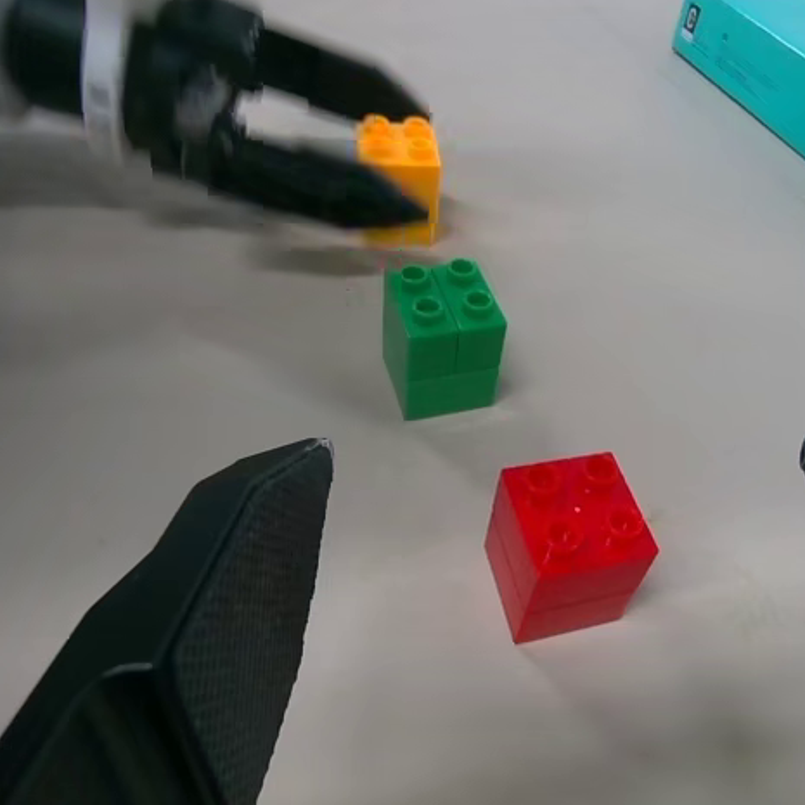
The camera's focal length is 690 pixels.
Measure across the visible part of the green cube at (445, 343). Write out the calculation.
Actual size ≈ 4.8 cm
Endpoints: (434, 265), (455, 412)
Size in the image = sqrt((455 - 434)^2 + (412 - 265)^2) = 148 px
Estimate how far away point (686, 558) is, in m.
0.20
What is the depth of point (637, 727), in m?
0.17
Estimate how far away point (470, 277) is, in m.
0.21
